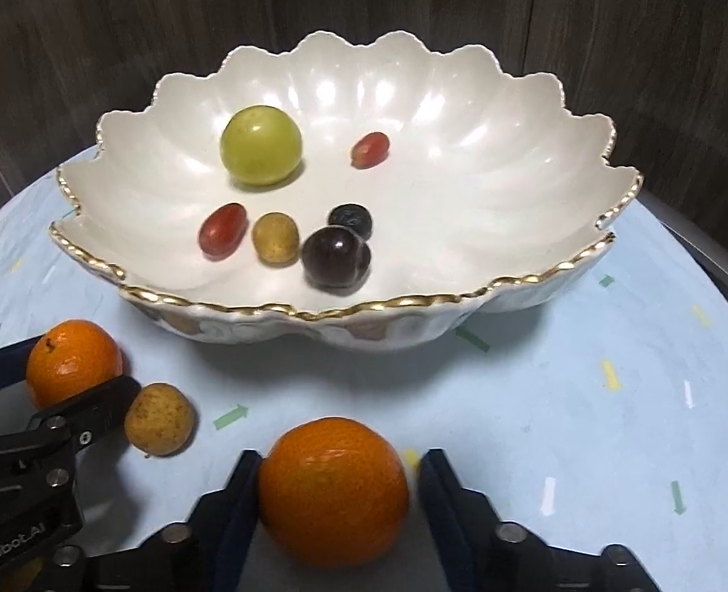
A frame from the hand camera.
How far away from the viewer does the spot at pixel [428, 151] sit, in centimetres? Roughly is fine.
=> 24 centimetres
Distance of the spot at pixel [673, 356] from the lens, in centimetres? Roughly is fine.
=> 15 centimetres
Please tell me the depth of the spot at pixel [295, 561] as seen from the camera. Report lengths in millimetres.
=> 100 millimetres
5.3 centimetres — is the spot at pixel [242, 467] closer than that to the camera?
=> no
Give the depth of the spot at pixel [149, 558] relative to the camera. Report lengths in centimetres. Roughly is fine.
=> 6 centimetres
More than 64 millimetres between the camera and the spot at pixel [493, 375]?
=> yes
